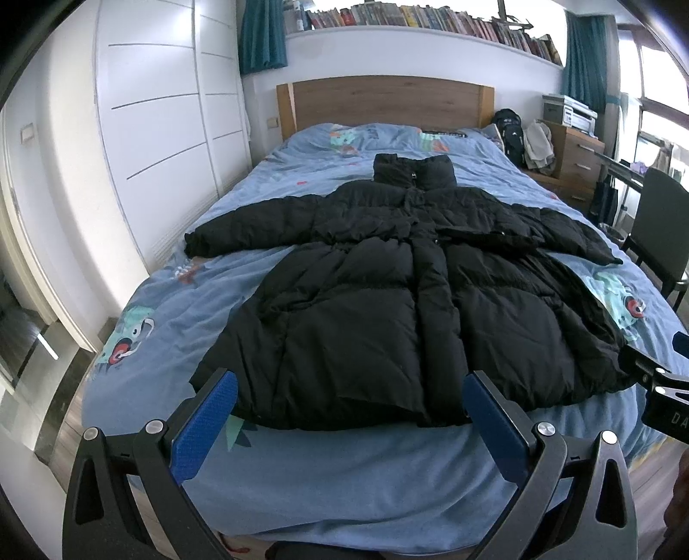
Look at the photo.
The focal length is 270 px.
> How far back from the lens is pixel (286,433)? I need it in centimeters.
25 centimeters
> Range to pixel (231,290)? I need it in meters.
0.44 meters
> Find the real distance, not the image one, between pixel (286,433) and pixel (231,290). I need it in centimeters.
28 centimeters
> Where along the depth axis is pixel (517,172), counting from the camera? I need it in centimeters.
106 centimeters
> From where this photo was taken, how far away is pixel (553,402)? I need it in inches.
7 inches
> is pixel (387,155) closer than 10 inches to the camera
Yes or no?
no
